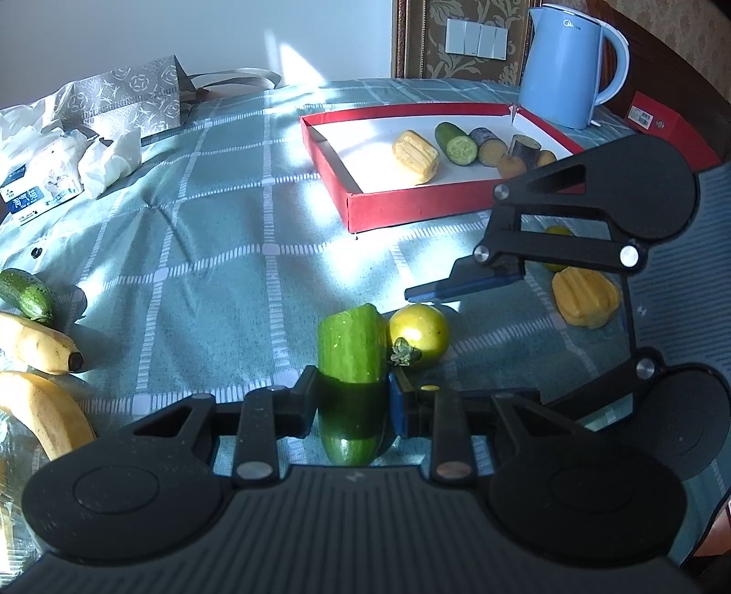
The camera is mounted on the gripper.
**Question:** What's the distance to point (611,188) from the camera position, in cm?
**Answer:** 9.5 cm, roughly.

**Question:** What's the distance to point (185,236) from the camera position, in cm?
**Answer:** 25.6 cm, roughly.

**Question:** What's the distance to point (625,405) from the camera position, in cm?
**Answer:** 15.2 cm, roughly.

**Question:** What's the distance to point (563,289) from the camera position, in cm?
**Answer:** 20.4 cm, roughly.

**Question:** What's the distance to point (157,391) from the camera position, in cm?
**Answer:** 16.7 cm, roughly.

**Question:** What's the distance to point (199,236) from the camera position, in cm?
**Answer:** 25.3 cm, roughly.

